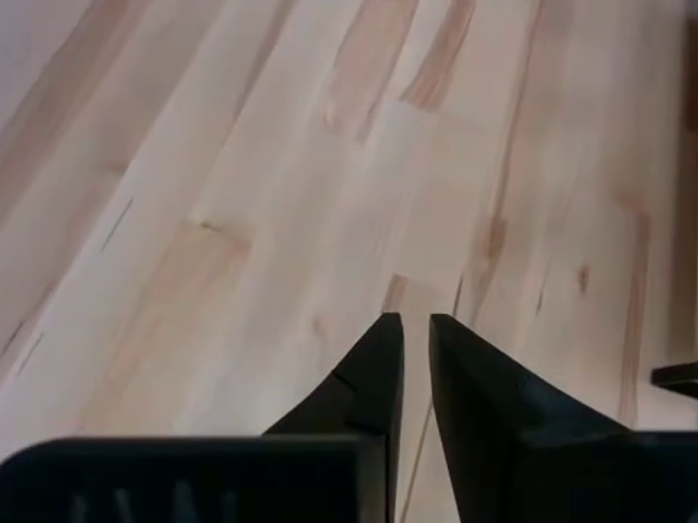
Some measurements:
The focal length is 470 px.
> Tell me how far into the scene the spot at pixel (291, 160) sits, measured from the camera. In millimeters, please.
approx. 317 mm
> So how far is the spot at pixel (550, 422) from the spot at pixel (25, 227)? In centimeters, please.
approx. 30.8 cm
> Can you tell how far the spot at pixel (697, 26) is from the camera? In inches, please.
approx. 16.2 in
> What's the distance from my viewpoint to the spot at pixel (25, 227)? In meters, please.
approx. 0.282 m
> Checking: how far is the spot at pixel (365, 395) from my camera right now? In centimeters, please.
approx. 6.8 cm
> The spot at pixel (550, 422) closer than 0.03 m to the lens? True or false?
false
